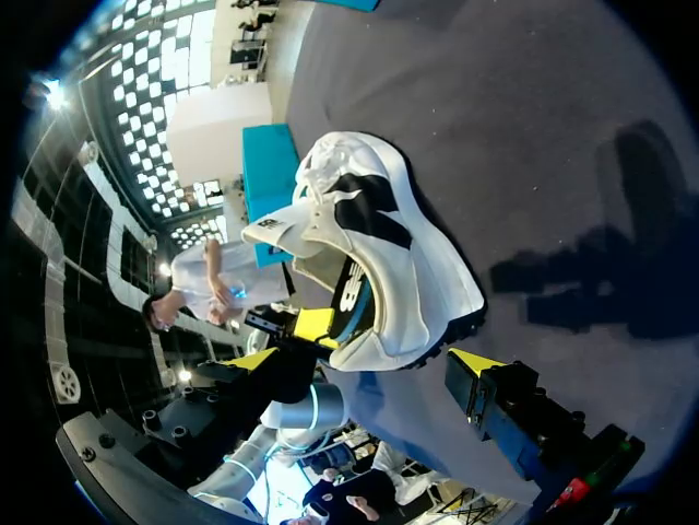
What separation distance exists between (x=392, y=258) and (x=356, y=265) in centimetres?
2.8

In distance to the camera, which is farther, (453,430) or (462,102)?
(453,430)

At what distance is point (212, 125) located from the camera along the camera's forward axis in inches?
145.79

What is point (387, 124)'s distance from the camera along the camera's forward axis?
0.709 ft

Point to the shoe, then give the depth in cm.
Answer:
[403,264], 16.6 cm

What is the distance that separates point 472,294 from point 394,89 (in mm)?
218

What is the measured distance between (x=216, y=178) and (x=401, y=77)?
261.74 inches

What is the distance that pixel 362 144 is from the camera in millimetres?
210

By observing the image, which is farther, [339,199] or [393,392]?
[393,392]

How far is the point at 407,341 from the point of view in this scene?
0.154 meters

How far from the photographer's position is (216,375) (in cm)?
6.4

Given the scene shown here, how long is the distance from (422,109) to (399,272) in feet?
0.497

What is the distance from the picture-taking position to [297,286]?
0.902m

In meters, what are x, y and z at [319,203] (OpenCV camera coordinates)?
(-0.040, -0.057, 0.193)

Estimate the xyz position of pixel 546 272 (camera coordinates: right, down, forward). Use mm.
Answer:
(121, 3, 118)

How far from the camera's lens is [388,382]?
372 millimetres

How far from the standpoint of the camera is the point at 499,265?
5.98 inches

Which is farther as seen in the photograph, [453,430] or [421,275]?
[453,430]
